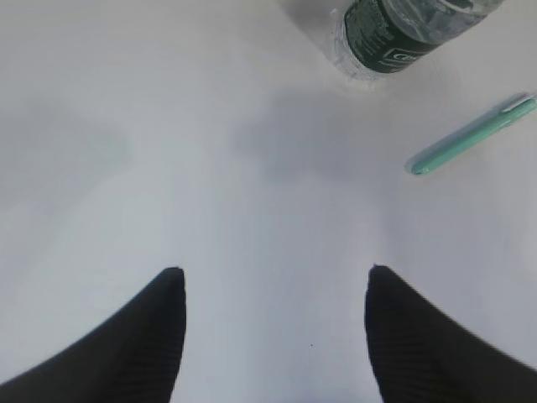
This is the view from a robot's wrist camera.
- would moving the pen at <523, 107> left put more distance between it and the gripper?
A: No B: Yes
- A
- Relative position in the image: is the bottle at <387, 34> right or left of the pen at <523, 107>?
A: left B: right
- A
- Which vertical image direction should the gripper follow to line up with the pen at <523, 107>?
A: down B: up
- B
